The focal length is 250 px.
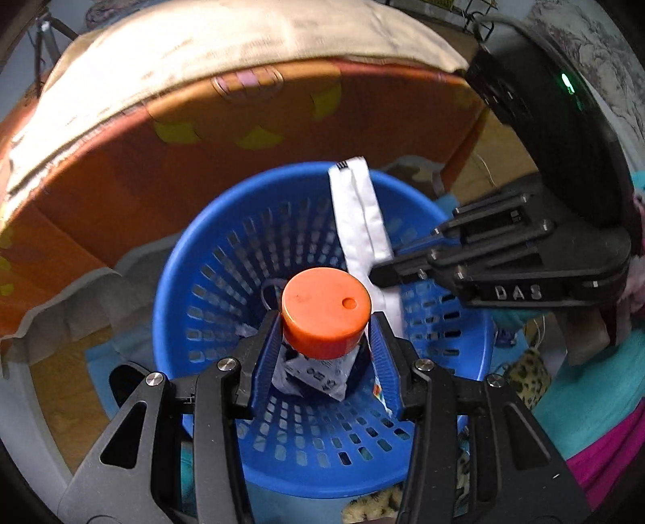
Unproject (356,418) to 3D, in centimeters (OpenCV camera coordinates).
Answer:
(3.7, 18.2, 23.4)

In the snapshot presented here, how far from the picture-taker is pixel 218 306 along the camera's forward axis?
0.745 feet

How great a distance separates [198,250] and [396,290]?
0.455 ft

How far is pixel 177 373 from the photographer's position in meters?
0.13

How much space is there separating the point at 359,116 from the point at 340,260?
0.623 feet

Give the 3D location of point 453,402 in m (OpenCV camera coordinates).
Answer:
(0.037, 0.042, 0.054)

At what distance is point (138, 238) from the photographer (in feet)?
0.77

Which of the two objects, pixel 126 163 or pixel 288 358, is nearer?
pixel 126 163

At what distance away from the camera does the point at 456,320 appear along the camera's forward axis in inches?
7.83

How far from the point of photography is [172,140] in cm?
16.0

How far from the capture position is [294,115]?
0.668 ft

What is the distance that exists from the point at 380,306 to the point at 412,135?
0.917 ft

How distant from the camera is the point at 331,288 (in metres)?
0.12

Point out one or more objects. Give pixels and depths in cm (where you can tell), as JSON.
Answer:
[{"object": "teal cloth", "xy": [596, 396]}, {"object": "beige cover", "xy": [221, 40]}, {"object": "orange-capped bottle", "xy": [326, 307], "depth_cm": 11.2}, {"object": "wrapper", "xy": [359, 209], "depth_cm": 14.4}, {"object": "blue perforated basket", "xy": [226, 225], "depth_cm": 17.9}]

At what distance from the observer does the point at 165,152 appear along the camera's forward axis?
0.17 m

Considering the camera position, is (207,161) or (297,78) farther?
(207,161)

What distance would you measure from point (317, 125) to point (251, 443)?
291 mm

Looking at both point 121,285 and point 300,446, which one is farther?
point 121,285
